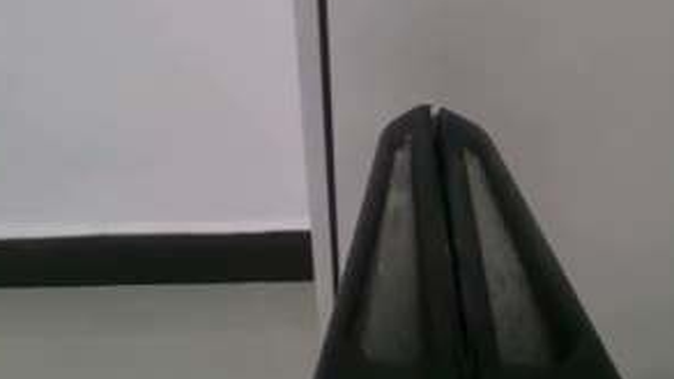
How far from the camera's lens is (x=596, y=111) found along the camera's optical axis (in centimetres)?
31.6

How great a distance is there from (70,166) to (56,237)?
92 mm

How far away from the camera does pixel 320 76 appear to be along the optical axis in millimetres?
292

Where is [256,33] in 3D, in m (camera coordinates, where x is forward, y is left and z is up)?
(0.603, 0.064, 0.125)

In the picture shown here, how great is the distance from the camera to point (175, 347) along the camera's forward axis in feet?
2.403

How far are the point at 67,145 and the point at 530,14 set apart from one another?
1.659ft

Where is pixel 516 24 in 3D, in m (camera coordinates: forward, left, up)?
(0.284, -0.069, 0.063)

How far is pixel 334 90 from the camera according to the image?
29.7 cm

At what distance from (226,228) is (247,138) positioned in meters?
0.113

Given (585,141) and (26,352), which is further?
(26,352)

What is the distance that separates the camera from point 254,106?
65.0cm

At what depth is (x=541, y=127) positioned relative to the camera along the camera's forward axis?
1.050 ft

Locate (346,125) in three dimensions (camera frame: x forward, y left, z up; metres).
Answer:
(0.310, -0.004, 0.027)

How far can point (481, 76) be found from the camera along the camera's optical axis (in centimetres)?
30.0

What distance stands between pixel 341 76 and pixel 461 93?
0.050m

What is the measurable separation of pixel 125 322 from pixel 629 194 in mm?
546

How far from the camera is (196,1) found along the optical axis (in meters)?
0.584

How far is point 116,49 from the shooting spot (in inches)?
24.18

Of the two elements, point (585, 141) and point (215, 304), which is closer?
point (585, 141)

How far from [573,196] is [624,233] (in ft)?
0.138

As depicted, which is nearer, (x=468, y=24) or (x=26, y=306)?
(x=468, y=24)
